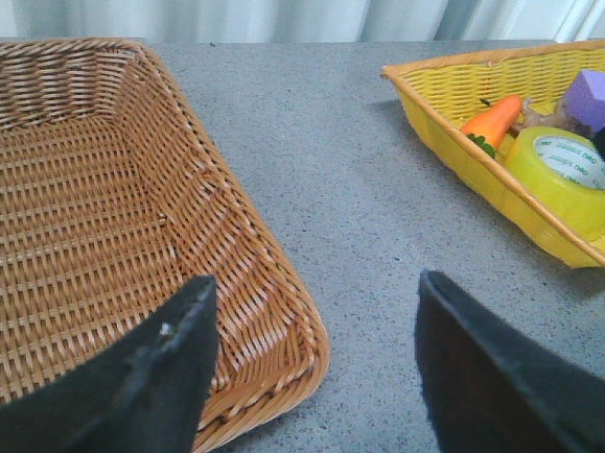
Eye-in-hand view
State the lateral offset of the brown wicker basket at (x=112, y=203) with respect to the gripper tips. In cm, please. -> 13.9 left
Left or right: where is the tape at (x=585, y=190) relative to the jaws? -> right
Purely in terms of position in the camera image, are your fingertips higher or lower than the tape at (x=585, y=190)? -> lower
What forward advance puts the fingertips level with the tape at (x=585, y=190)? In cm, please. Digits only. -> 30.1
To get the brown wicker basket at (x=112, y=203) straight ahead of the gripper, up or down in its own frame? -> down
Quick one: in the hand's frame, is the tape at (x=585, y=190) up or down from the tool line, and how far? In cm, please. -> 8.1 down
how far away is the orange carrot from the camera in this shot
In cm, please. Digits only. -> 49.7
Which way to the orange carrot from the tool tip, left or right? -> right
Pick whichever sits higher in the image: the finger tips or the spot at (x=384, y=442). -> the finger tips
